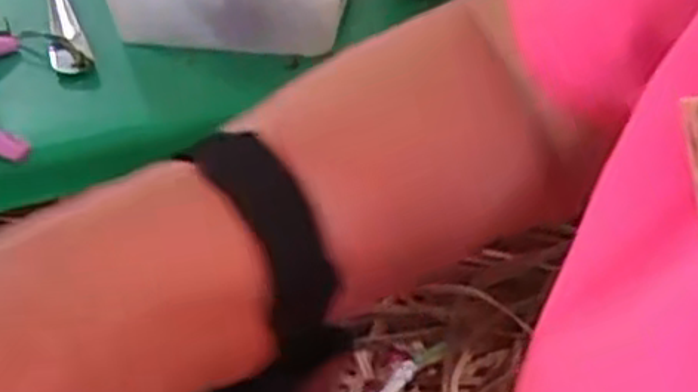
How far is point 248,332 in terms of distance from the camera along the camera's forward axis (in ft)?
0.925

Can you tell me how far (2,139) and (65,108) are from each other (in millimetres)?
68

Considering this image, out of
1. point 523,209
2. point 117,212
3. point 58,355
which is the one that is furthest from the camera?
point 523,209

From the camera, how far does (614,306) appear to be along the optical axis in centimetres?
23.8

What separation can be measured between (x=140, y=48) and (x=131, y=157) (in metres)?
0.130

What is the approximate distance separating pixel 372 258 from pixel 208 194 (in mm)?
63

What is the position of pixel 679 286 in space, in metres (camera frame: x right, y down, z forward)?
(0.069, 0.019, 0.216)

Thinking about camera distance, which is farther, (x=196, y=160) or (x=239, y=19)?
(x=239, y=19)

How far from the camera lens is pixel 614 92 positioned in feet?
0.967

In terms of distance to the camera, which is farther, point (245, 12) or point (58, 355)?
point (245, 12)

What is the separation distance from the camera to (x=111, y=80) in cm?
69.0

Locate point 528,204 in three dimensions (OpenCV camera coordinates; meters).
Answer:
(0.063, 0.003, 0.354)

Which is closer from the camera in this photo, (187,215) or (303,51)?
(187,215)

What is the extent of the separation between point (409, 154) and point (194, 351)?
3.76 inches

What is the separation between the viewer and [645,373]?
0.713ft

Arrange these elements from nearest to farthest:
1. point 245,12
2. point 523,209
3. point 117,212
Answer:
point 117,212 → point 523,209 → point 245,12

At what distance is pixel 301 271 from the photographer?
0.946ft

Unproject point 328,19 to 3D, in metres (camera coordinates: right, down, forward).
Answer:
(-0.015, -0.128, 0.711)

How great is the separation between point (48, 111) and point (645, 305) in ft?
1.704

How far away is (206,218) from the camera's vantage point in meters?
0.261

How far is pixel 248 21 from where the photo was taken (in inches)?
28.24

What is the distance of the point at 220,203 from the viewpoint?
10.49 inches

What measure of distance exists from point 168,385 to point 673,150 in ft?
0.471
